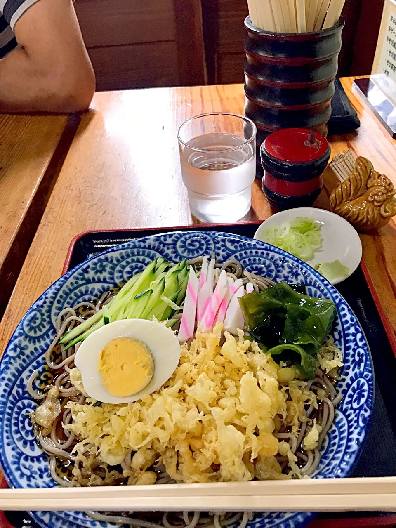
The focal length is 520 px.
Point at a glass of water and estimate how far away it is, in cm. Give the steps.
Position in the image: (218, 165)
Endpoints: (215, 112), (220, 221)
Span in the image = sqrt((220 - 215)^2 + (221 - 112)^2) = 109 px
True span ≈ 8.8 cm
Depth = focal length * true span / span in the image = 520 * 8.8 / 109 = 42.0 cm
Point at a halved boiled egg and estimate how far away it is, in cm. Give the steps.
Position in the image: (127, 360)
Endpoints: (82, 376), (178, 341)
Span in the image = sqrt((178 - 82)^2 + (376 - 341)^2) = 102 px
True span ≈ 6.3 cm
Depth = focal length * true span / span in the image = 520 * 6.3 / 102 = 32.1 cm
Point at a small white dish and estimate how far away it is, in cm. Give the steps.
Position in the image: (331, 234)
Endpoints: (274, 214), (360, 254)
Span in the image = sqrt((360 - 274)^2 + (254 - 214)^2) = 95 px
True span ≈ 7.3 cm
Depth = focal length * true span / span in the image = 520 * 7.3 / 95 = 40.0 cm
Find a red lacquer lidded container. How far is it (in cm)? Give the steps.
Position in the image: (293, 167)
Endpoints: (284, 208), (301, 128)
Span in the image = sqrt((301 - 284)^2 + (208 - 128)^2) = 82 px
True span ≈ 6.5 cm
Depth = focal length * true span / span in the image = 520 * 6.5 / 82 = 41.2 cm
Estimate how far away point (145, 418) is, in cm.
30.2
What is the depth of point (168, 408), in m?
0.298
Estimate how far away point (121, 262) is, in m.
0.375
